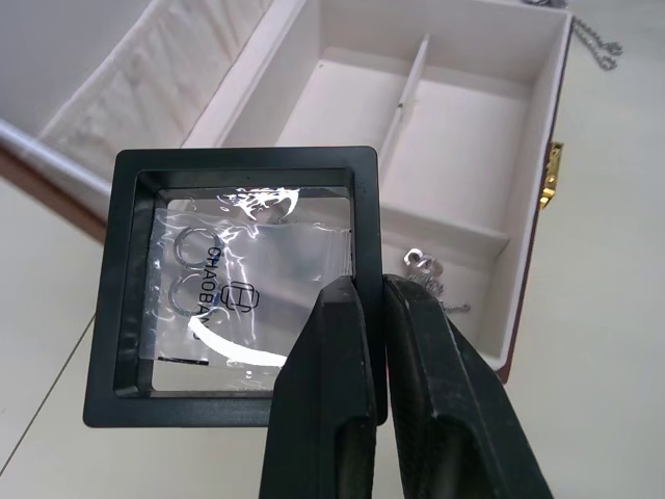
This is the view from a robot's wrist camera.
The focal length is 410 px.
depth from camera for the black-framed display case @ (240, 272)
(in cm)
10.8 centimeters or so.
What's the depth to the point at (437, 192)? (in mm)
Somewhere near 254 millimeters.
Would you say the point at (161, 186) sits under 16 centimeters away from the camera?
Yes
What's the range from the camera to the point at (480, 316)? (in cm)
Its depth is about 21.7 centimeters.
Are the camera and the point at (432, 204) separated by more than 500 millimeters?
No
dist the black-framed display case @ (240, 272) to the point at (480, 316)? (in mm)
Around 153 millimeters, point to point.
